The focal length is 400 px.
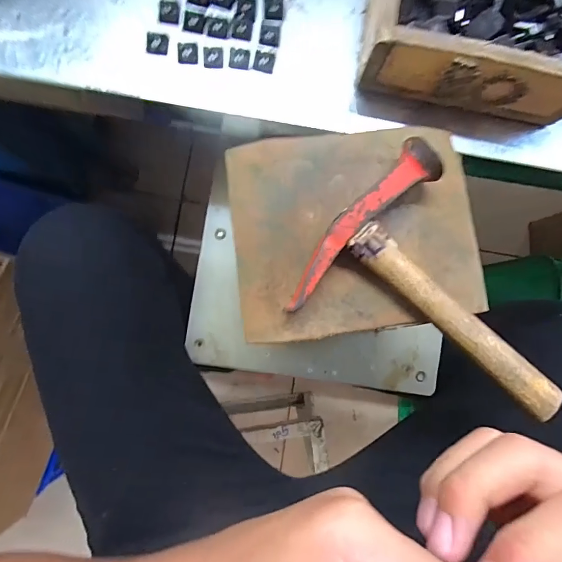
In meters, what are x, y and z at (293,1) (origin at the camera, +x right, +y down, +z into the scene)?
(0.011, -0.247, 0.350)

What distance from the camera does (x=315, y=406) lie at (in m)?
1.145

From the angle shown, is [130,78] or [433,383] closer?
[130,78]

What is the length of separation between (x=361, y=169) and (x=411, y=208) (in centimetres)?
4.8

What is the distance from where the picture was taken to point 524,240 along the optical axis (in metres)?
1.253

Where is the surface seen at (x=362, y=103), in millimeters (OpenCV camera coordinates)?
(73, -160, 357)

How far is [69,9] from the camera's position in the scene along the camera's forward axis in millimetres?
335

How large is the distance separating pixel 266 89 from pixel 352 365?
29.2cm

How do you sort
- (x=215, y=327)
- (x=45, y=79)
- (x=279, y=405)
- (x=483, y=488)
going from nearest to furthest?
1. (x=483, y=488)
2. (x=45, y=79)
3. (x=215, y=327)
4. (x=279, y=405)

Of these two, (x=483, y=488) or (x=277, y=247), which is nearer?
(x=483, y=488)

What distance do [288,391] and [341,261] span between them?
0.898m

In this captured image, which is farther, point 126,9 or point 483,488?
point 126,9

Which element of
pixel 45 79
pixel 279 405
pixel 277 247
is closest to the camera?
pixel 277 247

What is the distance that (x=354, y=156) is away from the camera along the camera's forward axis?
0.307 m

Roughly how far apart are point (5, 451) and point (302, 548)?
0.678 meters

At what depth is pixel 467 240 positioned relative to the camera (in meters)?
0.308

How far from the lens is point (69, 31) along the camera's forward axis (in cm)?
33.3

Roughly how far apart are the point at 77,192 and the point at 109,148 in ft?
0.473

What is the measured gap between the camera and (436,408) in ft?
1.449

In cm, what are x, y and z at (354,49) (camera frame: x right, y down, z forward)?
(6.7, -21.1, 36.1)

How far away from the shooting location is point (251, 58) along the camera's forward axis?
13.48 inches

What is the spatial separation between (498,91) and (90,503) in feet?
1.672

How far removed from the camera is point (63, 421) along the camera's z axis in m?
0.373
